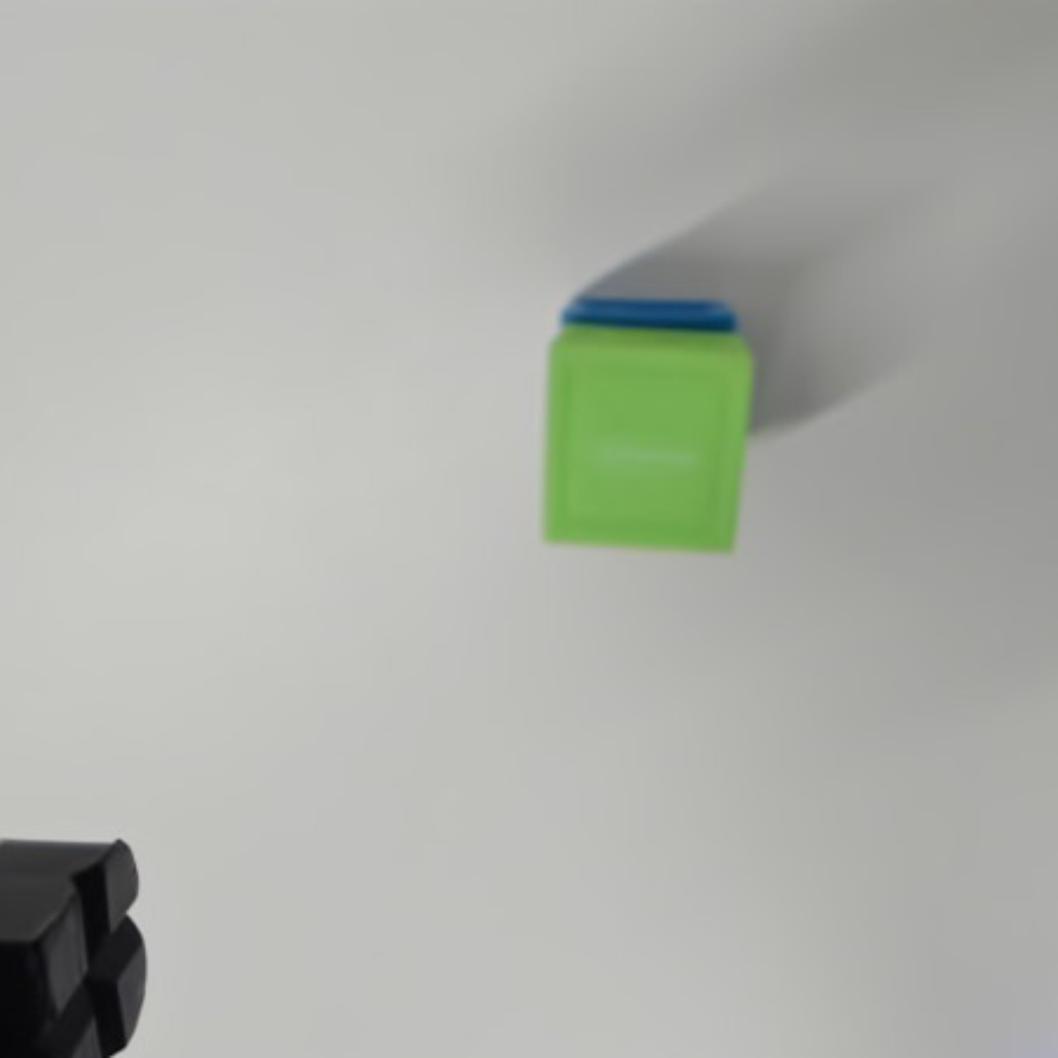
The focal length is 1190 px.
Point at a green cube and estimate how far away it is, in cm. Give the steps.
Pixel: (650, 404)
Edges: (549, 433), (744, 443)
Apparent span = sqrt((744 - 549)^2 + (443 - 433)^2) = 195 px
Actual span ≈ 5.2 cm
Depth = focal length * actual span / apparent span = 1190 * 5.2 / 195 = 31.7 cm
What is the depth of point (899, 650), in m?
0.44
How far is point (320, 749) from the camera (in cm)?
45.5
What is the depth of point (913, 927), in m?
0.48
